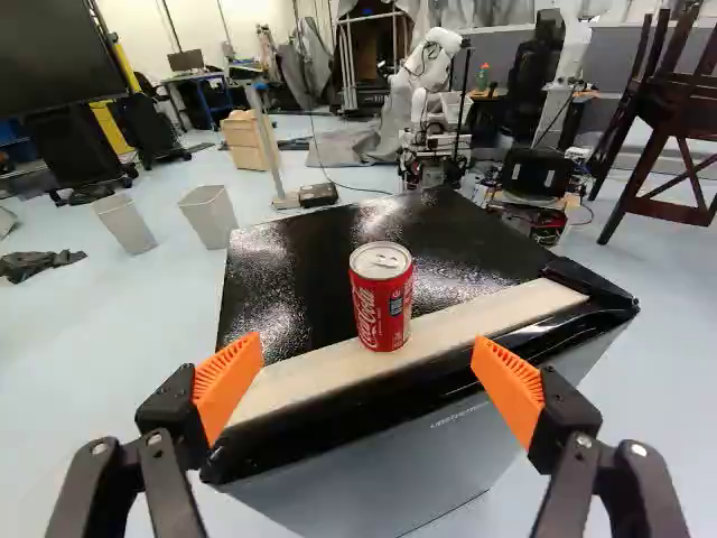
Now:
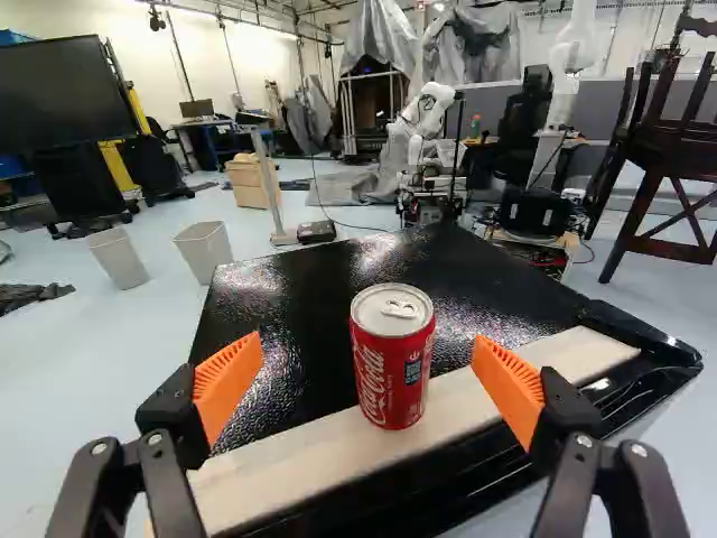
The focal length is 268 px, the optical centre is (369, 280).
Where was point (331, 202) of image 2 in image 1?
[331, 163]
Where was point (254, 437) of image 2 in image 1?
[280, 359]
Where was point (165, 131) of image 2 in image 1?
[155, 88]
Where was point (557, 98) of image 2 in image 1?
[567, 47]
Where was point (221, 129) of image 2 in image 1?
[212, 83]
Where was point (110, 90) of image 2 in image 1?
[96, 44]
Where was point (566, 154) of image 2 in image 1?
[576, 108]
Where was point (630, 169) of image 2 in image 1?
[639, 126]
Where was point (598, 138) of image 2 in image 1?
[612, 91]
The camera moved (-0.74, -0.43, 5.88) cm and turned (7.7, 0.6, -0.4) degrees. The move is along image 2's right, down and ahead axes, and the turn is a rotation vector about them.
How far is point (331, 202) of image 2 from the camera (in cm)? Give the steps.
Same point in image 1: (331, 163)
Lens distortion: small
Without the rotation = (331, 163) rotated by (-7.7, -0.6, 0.4) degrees = (331, 203)
Disparity in y = 203 - 202 = 1 px, too small to triangulate
Estimated depth ~ 340.7 cm
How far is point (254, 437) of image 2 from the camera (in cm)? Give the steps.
Same point in image 1: (280, 359)
Lens distortion: small
Without the rotation = (280, 359) rotated by (-7.7, -0.6, 0.4) degrees = (272, 400)
Disparity in y = 400 - 437 = -37 px
Pixels from centre = 400 - 280 = 120 px
Depth = (focal length * move down - pixels from centre * move ahead) / disparity = (268 * (-0.43) - 120 * 5.88) / (-37) = (-115.24 - 705.6) / (-37) = -820.84 / (-37) = 22.2 cm
